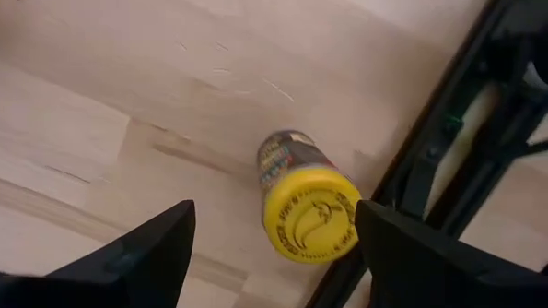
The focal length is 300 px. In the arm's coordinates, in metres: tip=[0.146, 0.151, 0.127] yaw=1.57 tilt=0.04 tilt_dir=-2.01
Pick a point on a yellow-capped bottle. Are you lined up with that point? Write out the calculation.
Yellow-capped bottle: pixel (308, 212)
Spot straight below the gripper: (270, 123)
Offset right in the picture ≈ 0.018 m
Offset up in the picture ≈ -0.022 m
Picture right, in the arm's axes = (cos(yaw), sin(yaw)) = (cos(1.57), sin(1.57)) = (0.001, 1.000)
Picture up, in the arm's axes = (-sin(yaw), cos(yaw)) = (-1.000, 0.001)
Move = offset right × picture right + offset up × picture up = 0.018 × (0.001, 1.000) + (-0.022) × (-1.000, 0.001) = (0.022, 0.018) m
Target = tip + move = (0.146, 0.151) + (0.022, 0.018) = (0.168, 0.169) m
Distance to move = √(0.022² + 0.018²) = 0.028 m
Lined up (within 0.02 m)? 0.028 ≥ 0.02, so no
